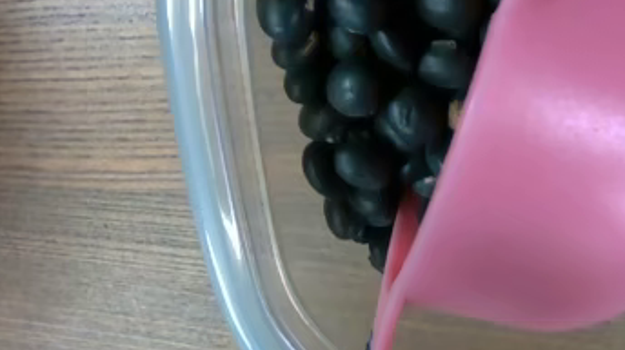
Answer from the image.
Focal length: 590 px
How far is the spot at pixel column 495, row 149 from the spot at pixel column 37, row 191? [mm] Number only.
176
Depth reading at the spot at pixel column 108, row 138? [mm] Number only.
190
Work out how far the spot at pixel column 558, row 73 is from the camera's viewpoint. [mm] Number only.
71
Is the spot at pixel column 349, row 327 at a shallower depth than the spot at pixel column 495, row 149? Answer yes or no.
no
